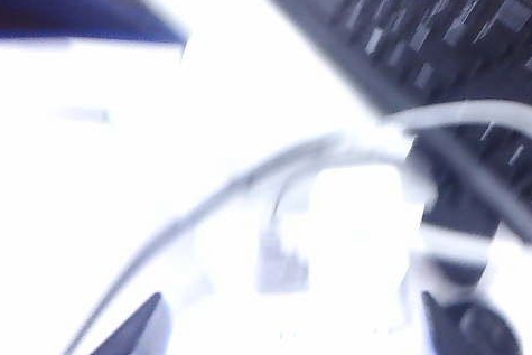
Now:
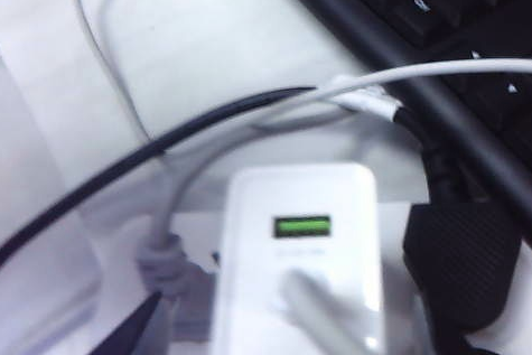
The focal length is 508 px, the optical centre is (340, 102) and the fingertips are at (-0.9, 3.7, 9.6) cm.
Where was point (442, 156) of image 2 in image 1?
[444, 175]
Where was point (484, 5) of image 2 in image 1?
[471, 68]
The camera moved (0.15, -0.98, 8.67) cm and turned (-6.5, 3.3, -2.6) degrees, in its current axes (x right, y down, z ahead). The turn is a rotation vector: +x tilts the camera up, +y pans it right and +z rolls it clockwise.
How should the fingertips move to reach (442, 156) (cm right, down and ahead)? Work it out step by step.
Match in image 1: (444, 175)
Lens distortion: small
With the camera's turn undone = (444, 175) rotated by (6.5, -3.3, 2.6) degrees = (411, 120)
Disparity in y = 120 − 156 = -36 px
Pixels from centre = 120 − 102 = 18 px
Depth = (focal length × move down − pixels from centre × move ahead) ÷ disparity = (508 × (-0.98) − 18 × 8.67) ÷ (-36) = (-497.84 − 156.06) ÷ (-36) = -653.9 ÷ (-36) = 18.2 cm
Right of the camera = (x − centre x) × depth ÷ focal length = (442 − 340) × 18.2 ÷ 508 = 3.7 cm
Down from the camera = (y − centre y) × depth ÷ focal length = (156 − 102) × 18.2 ÷ 508 = 1.9 cm
Offset = (right, down, depth) − fingertips = (3.7, 1.9, 18.2) − (-0.9, 3.7, 9.6) = (4.6, -1.8, 8.6) cm
Would the fingertips close on that exact spot? no
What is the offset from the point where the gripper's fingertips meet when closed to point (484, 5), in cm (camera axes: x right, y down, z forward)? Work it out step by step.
Match in image 1: (471, 68)
Lens distortion: small
With the camera's turn undone = (471, 68) rotated by (6.5, -3.3, 2.6) degrees = (444, 16)
Disparity in x = 444 − 484 = -40 px
Pixels from centre = 444 − 340 = 104 px
Depth = (focal length × move right − pixels from centre × move ahead) ÷ disparity = (508 × 0.15 − 104 × 8.67) ÷ (-40) = (76.2 − 901.68) ÷ (-40) = -825.48 ÷ (-40) = 20.6 cm
Right of the camera = (x − centre x) × depth ÷ focal length = (484 − 340) × 20.6 ÷ 508 = 5.8 cm
Down from the camera = (y − centre y) × depth ÷ focal length = (5 − 102) × 20.6 ÷ 508 = -3.9 cm
Offset = (right, down, depth) − fingertips = (5.8, -3.9, 20.6) − (-0.9, 3.7, 9.6) = (6.7, -7.6, 11.0) cm
Would the fingertips close on that exact spot? no
